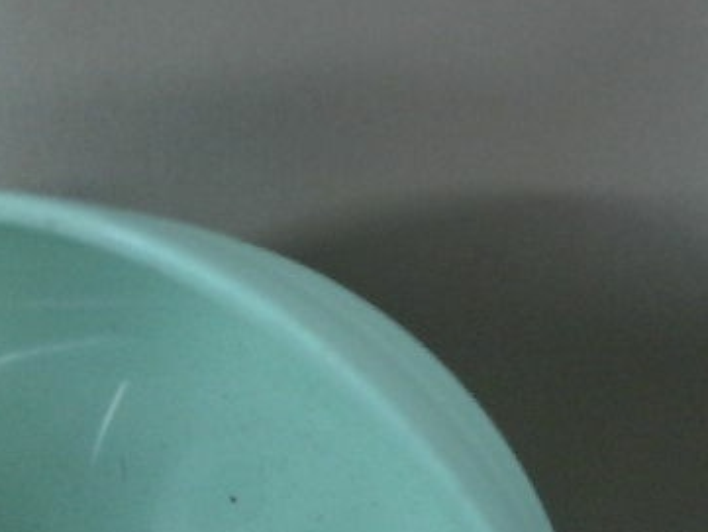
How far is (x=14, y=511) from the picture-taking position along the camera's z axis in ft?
0.60

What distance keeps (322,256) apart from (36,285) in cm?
5.1

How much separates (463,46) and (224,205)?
5.5 centimetres

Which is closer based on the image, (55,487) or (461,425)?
(461,425)

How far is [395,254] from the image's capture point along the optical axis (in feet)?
0.58

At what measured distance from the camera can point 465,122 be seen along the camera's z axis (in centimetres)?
17.1

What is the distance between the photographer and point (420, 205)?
17.4cm

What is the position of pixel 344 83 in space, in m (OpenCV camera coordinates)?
(-0.002, -0.034, 0.174)

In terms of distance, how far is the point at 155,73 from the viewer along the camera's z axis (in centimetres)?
18.0

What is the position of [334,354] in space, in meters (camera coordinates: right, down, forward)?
(-0.003, 0.015, 0.155)

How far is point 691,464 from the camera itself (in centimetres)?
17.1

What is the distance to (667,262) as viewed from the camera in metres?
0.17

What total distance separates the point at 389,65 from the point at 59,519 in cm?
10.8

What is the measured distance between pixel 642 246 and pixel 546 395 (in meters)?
0.04

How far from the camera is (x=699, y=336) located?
168 millimetres

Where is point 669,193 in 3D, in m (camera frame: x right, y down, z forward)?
(0.059, -0.014, 0.165)

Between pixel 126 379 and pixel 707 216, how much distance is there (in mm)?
113

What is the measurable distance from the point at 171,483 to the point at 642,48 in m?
0.12

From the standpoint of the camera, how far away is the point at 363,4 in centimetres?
17.1
